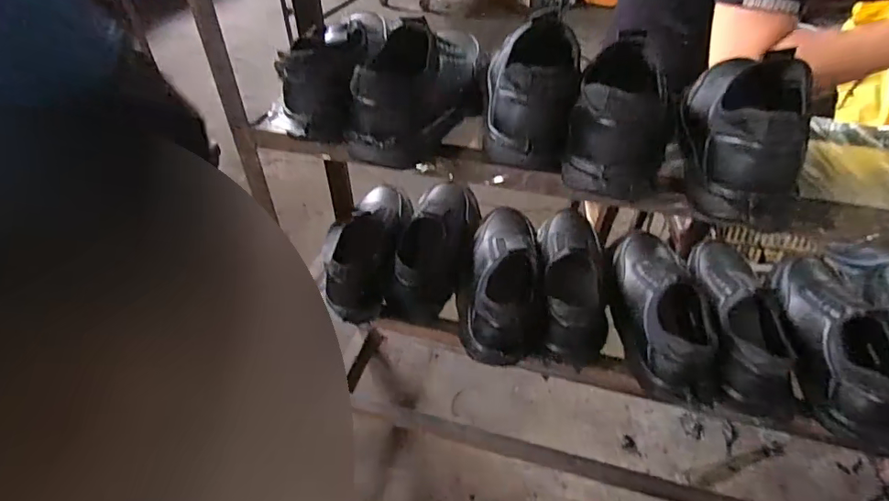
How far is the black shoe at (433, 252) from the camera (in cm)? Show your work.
Edge pixels: (459, 183), (408, 320)
Actual span parallel to the image plane ≈ 23.0 cm
Apparent span = √((459 - 408)² + (320 - 183)²) = 146 px
Focal length ≈ 510 px
Distance = focal length · actual span / apparent span = 510 · 23.0 / 146 = 80.3 cm
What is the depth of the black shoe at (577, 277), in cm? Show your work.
Edge pixels: (569, 207), (577, 366)
Actual span parallel to the image plane ≈ 23.5 cm
Apparent span = √((577 - 569)² + (366 - 207)²) = 159 px
Distance = focal length · actual span / apparent span = 510 · 23.5 / 159 = 75.4 cm
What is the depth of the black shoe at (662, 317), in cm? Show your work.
Edge pixels: (634, 229), (690, 403)
Actual span parallel to the image plane ≈ 25.5 cm
Apparent span = √((690 - 634)² + (403 - 229)²) = 183 px
Distance = focal length · actual span / apparent span = 510 · 25.5 / 183 = 71.1 cm
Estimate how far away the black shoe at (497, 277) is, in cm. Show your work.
Edge pixels: (500, 207), (500, 366)
Actual span parallel to the image plane ≈ 23.5 cm
Apparent span = 366 - 207 = 159 px
Distance = focal length · actual span / apparent span = 510 · 23.5 / 159 = 75.4 cm
